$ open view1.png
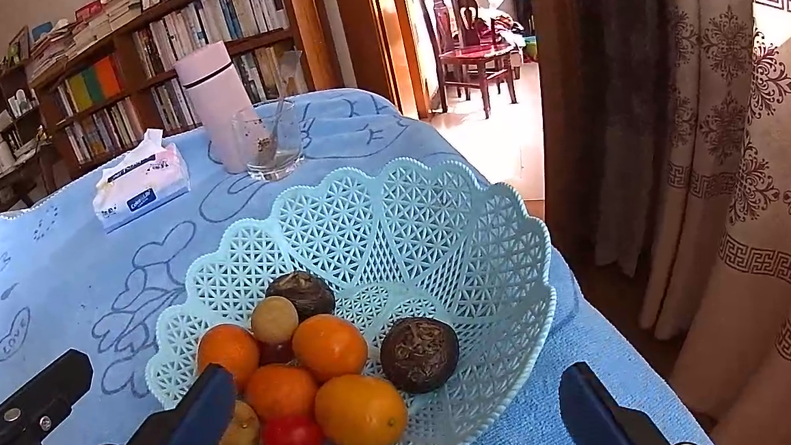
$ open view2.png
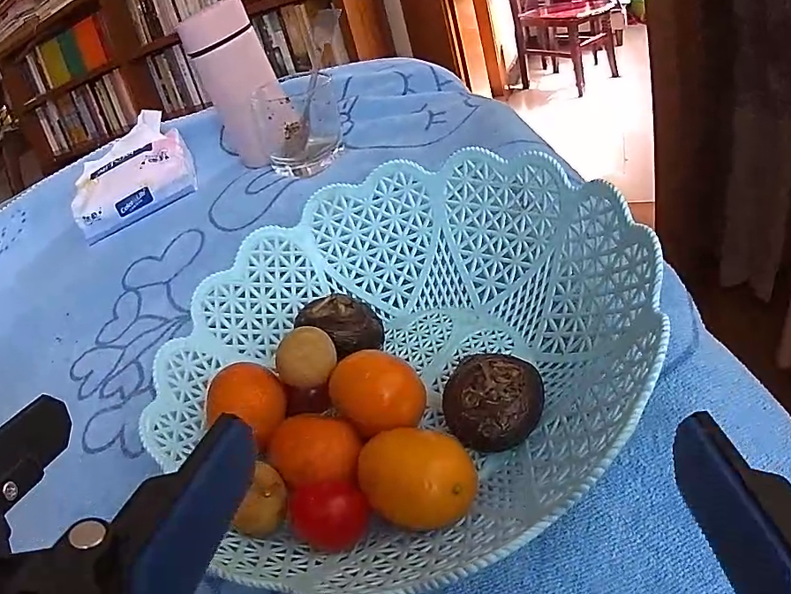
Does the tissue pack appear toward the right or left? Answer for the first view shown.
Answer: Left.
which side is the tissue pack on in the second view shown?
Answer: Left.
